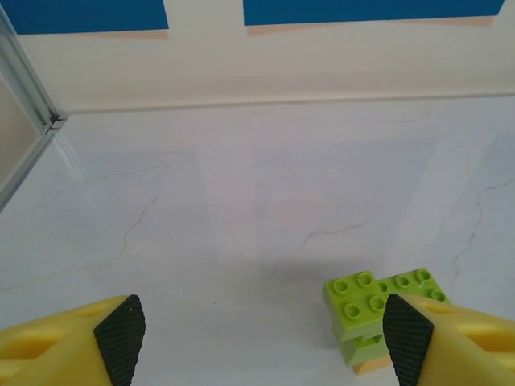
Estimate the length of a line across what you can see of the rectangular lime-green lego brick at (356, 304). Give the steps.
Real size ≈ 3.8 cm
Opposite edges: (348, 276), (366, 337)
Size in pixels = √((366 − 348)² + (337 − 276)²) = 64 px
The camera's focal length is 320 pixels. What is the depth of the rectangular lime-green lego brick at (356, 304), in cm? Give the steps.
Depth = focal length × real size ÷ size in pixels = 320 × 3.8 ÷ 64 = 19.0 cm
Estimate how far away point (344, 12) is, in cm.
50.3
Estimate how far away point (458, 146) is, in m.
0.480
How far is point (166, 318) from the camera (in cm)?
30.9
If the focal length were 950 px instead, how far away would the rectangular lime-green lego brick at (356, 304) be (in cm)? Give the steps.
Depth = focal length × real size ÷ size in pixels = 950 × 3.8 ÷ 64 = 56.4 cm
